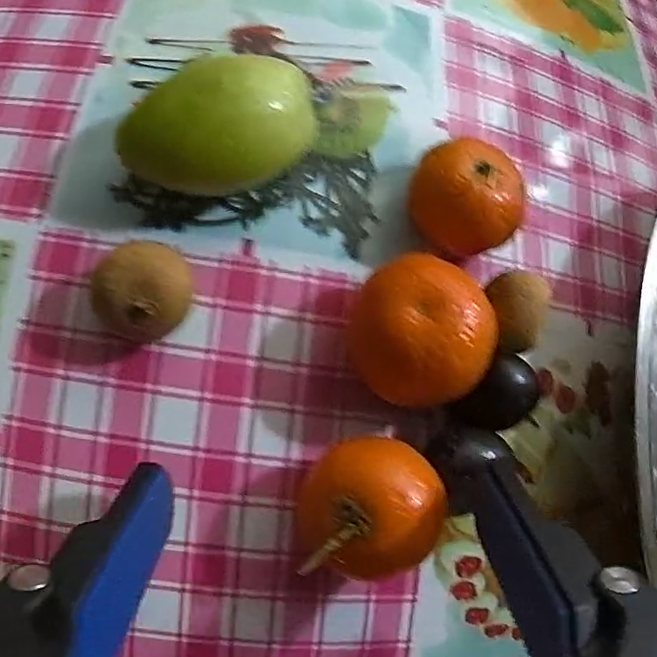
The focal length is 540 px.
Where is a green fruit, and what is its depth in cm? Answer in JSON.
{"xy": [229, 123], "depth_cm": 12.7}
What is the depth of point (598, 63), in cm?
21.4
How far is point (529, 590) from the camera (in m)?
0.078
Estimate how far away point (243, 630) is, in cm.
13.1
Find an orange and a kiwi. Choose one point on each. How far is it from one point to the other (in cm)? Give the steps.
Orange: at (423, 329), depth ≈ 12.8 cm
Kiwi: at (142, 282), depth ≈ 12.3 cm
Offset across the image ≈ 6.8 cm
Depth offset = 12.8 - 12.3 = 0.5 cm
Distance = √(offset across the image² + depth offset²) = √(6.8² + 0.5²) = 6.8 cm
